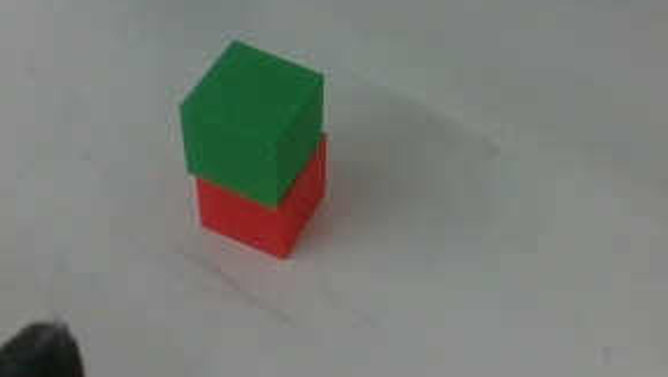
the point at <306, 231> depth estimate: 57.6 cm.
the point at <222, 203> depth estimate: 54.4 cm.
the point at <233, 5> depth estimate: 67.5 cm.
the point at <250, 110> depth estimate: 48.5 cm.
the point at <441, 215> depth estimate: 58.8 cm.
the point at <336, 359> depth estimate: 53.0 cm.
